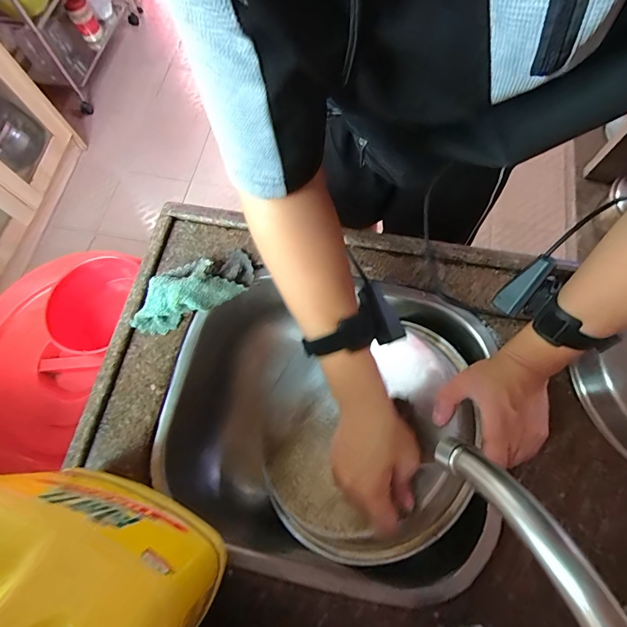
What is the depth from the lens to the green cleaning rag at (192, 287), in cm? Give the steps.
Edge pixels: (130, 323), (251, 258)
Actual size across the view ~ 17.7 cm
Size in pixels = sqrt((251 - 130)**2 + (323 - 258)**2) = 137 px
Focal length ~ 370 px
Depth = focal length * actual size / size in pixels = 370 * 17.7 / 137 = 47.8 cm
